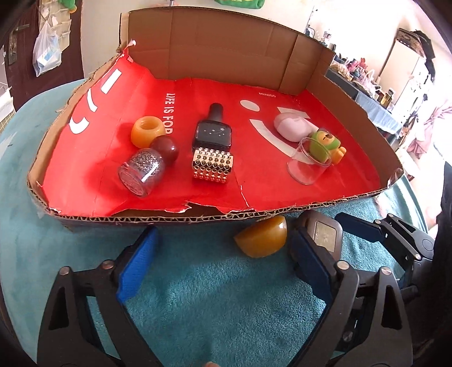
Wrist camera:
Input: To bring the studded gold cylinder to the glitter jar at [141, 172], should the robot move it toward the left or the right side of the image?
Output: Left.
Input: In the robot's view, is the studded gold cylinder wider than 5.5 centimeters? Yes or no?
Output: No.
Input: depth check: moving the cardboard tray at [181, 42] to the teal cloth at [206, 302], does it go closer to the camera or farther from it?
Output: Closer.
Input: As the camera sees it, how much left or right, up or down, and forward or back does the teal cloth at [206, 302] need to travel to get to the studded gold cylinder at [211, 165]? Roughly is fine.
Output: Right by 0 centimeters, up by 9 centimeters, forward by 4 centimeters.
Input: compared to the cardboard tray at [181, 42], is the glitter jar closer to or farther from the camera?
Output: Closer.
